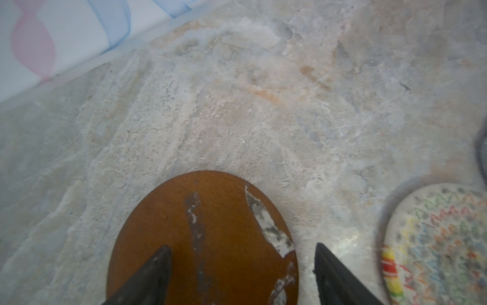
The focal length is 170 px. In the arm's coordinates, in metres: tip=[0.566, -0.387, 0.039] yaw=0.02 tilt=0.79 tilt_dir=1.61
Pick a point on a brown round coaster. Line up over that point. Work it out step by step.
Brown round coaster: at (200, 224)
Spot straight below the gripper: (240, 251)
Gap right in the picture ≈ -0.021 m
Gap up in the picture ≈ 0.013 m
Picture right, in the arm's axes = (cos(yaw), sin(yaw)) = (cos(0.02), sin(0.02)) = (1.000, 0.020)
Picture up, in the arm's axes = (-sin(yaw), cos(yaw)) = (-0.020, 1.000)
Move = gap right × picture right + gap up × picture up = -0.021 × (1.000, 0.020) + 0.013 × (-0.020, 1.000) = (-0.021, 0.013) m
Goal = tip + move = (0.566, -0.387) + (-0.021, 0.013) = (0.545, -0.374) m
Distance to move = √((-0.021)² + 0.013²) = 0.025 m
Already lined up (within 0.02 m)? 0.025 ≥ 0.02, so no
